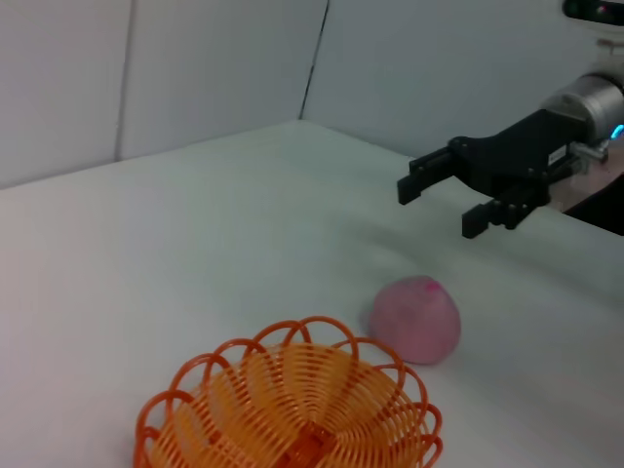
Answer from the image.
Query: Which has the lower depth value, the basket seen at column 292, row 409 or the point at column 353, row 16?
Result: Closer: the basket seen at column 292, row 409
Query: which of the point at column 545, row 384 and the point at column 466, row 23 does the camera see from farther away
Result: That would be the point at column 466, row 23.
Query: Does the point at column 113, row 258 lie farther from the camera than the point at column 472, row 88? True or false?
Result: False
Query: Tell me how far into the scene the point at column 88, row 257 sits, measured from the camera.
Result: Close to 41.4 cm.
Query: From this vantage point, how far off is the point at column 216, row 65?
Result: I'd estimate 63.1 cm.
